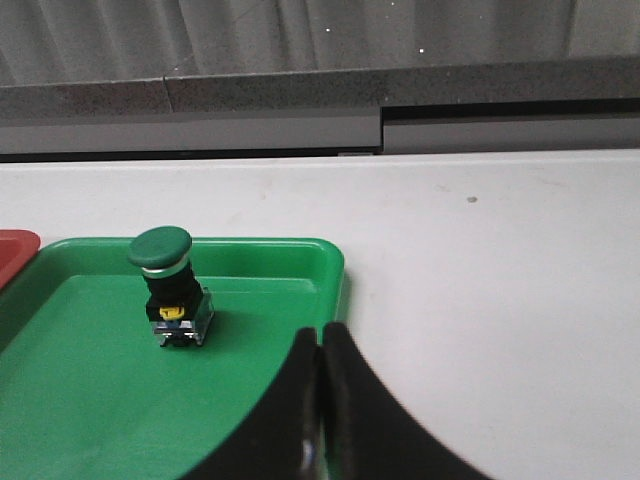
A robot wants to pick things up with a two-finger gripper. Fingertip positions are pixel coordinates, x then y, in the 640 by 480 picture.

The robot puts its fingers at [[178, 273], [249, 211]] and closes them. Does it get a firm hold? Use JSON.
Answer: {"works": false, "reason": "finger_hits_object"}

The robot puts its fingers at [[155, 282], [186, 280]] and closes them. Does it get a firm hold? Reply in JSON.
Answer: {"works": false, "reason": "too_narrow"}

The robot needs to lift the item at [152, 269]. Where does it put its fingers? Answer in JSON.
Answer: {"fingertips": [[127, 284], [214, 281]]}

